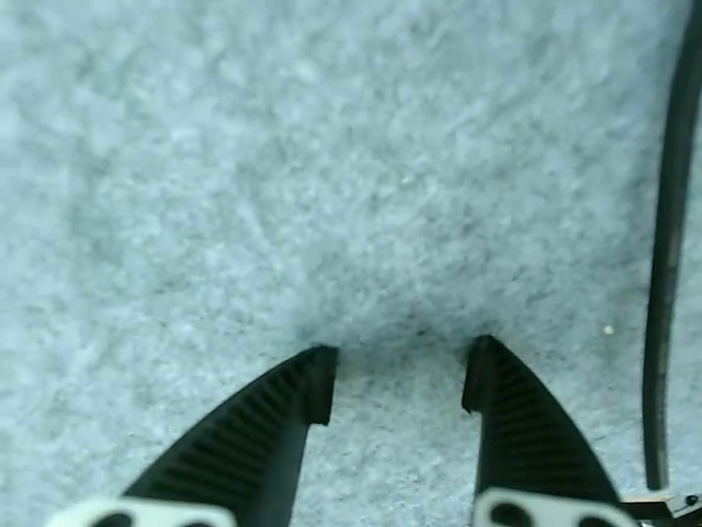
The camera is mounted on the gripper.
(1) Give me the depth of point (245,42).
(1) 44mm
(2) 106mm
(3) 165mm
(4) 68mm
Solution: 4
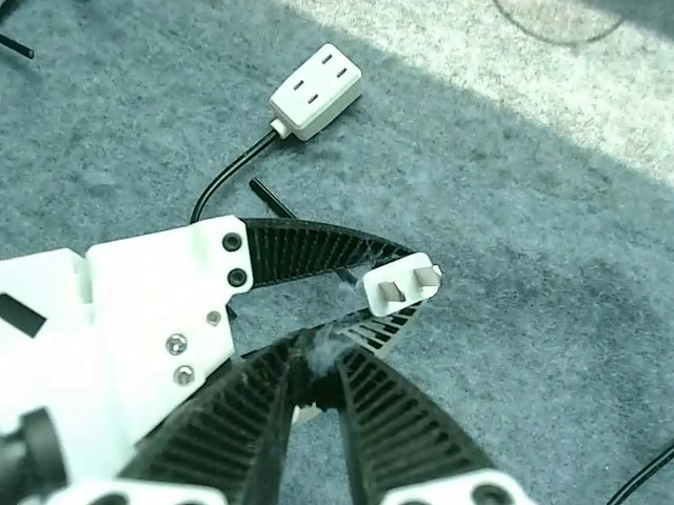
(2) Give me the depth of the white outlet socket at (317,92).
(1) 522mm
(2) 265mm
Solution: 2
